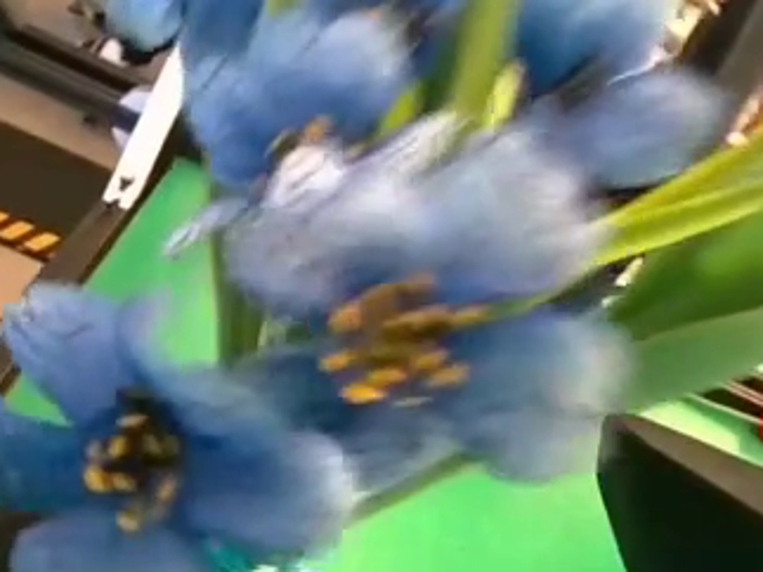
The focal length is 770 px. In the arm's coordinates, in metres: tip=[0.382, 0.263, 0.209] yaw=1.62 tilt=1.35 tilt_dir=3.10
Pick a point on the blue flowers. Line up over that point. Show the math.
Blue flowers: pixel (353, 310)
Spot straight below the gripper: below the picture
Error right in the picture ≈ -0.020 m
Error up in the picture ≈ -0.023 m, ignoring height (the point only appears above the landing spot because of the viewpoint)
Picture right, in the arm's axes = (cos(yaw), sin(yaw)) = (cos(1.62), sin(1.62)) = (-0.049, 0.999)
Picture up, in the arm's axes = (-sin(yaw), cos(yaw)) = (-0.999, -0.049)
Move = error right · picture right + error up · picture up = -0.020 · (-0.049, 0.999) + (-0.023) · (-0.999, -0.049) = (0.024, -0.019) m
New position = tip + move = (0.382, 0.263) + (0.024, -0.019) = (0.406, 0.244) m
Length of the move = √(0.024² + (-0.019)²) = 0.031 m
Already lined up (within 0.02 m)? 0.031 ≥ 0.02, so no
